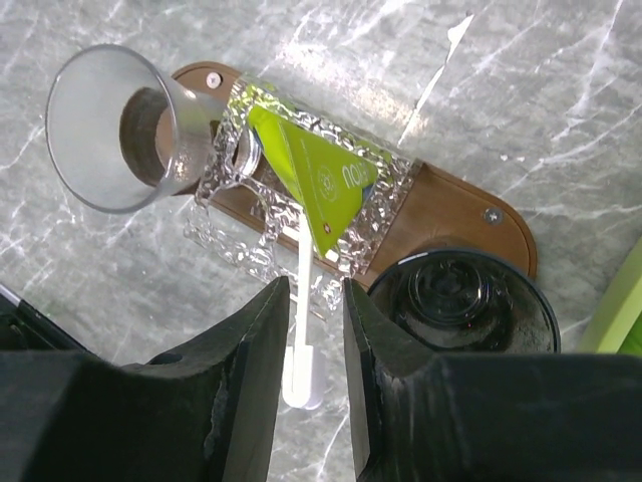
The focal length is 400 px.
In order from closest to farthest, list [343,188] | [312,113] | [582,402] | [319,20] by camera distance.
[582,402] < [343,188] < [312,113] < [319,20]

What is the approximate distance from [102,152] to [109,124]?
0.70 inches

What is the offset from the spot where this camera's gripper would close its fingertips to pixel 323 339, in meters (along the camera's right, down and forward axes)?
(0.001, 0.066, 0.183)

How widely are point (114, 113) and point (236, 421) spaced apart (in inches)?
8.92

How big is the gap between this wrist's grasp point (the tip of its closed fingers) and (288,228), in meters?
0.068

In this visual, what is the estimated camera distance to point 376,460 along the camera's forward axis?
0.065 m

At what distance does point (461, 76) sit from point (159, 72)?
0.196 metres

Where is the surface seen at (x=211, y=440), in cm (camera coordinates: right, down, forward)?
(-1.8, 3.1, 6.1)

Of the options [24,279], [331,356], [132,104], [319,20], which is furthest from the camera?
[24,279]

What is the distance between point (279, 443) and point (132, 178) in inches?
10.46

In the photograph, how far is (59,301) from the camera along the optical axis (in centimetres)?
41.3

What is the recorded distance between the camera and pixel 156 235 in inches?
14.32

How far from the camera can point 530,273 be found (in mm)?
254

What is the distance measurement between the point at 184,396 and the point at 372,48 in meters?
0.289

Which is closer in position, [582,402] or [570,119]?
[582,402]

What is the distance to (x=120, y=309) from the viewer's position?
390 mm

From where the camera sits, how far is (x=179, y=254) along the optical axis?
360 mm

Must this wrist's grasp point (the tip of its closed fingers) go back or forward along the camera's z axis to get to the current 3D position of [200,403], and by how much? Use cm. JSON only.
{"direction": "back", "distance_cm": 9.7}

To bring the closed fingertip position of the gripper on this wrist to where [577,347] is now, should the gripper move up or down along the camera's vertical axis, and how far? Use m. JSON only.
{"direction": "down", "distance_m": 0.058}

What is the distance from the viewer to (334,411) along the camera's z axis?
0.340 metres

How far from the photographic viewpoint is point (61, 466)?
31 mm

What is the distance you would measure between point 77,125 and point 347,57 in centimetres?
18.5

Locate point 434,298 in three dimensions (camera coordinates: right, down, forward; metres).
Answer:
(0.073, 0.041, 0.270)

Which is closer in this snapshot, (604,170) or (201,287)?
(604,170)

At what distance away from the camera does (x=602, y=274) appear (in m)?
0.266

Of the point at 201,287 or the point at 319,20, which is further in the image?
the point at 201,287

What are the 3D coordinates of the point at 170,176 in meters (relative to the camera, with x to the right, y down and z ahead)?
(-0.077, -0.031, 0.193)
